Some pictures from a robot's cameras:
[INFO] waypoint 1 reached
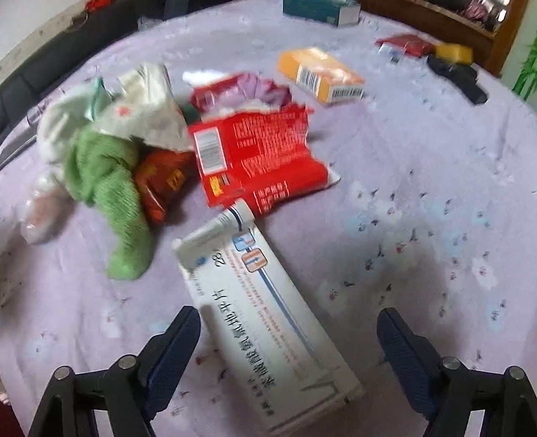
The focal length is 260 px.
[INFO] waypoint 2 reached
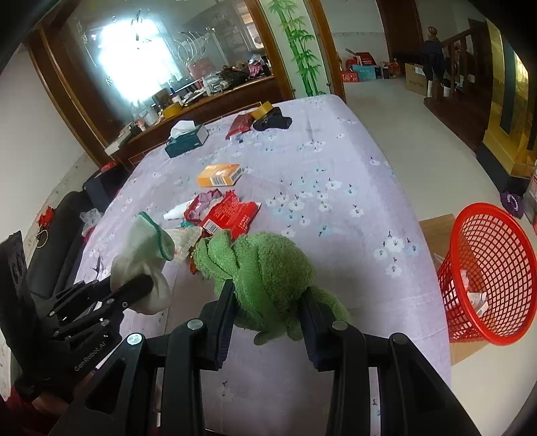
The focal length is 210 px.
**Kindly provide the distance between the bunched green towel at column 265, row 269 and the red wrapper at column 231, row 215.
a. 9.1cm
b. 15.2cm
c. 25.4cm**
c

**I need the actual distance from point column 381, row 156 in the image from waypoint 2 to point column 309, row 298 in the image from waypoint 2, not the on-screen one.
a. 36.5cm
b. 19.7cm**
a

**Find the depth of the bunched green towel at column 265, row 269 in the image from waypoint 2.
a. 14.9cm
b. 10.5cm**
b

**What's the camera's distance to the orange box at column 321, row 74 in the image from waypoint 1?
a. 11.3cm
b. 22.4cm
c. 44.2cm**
b

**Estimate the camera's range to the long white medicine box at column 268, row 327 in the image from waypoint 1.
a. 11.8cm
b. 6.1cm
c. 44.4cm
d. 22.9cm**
a

